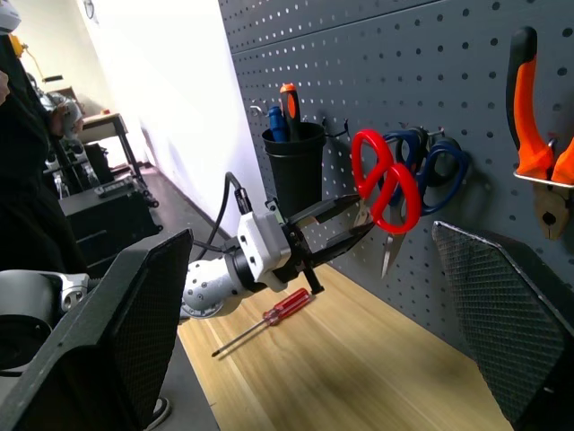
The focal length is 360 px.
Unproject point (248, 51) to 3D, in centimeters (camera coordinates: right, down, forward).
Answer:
(-6.0, -29.0, 62.7)

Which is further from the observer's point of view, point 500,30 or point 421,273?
point 421,273

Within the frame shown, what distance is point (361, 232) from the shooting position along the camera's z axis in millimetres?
375

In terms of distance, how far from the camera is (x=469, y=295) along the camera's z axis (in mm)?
85

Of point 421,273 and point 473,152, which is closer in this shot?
point 473,152

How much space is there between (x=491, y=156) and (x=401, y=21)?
6.09 inches

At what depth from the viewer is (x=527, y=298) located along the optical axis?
0.066 m

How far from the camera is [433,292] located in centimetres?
46.3

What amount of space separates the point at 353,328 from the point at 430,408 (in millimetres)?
152

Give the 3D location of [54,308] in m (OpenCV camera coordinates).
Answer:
(-0.204, 0.083, 0.313)

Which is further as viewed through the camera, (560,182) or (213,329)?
(213,329)

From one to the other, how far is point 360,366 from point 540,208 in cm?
29.7

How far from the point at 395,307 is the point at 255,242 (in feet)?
1.053

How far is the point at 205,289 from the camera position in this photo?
0.364m

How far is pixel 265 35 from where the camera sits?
21.74 inches

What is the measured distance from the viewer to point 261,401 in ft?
1.461

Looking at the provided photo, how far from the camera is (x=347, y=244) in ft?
1.238

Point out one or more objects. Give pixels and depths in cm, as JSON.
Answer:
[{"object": "red-handled screwdriver", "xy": [266, 321], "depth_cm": 57.1}]
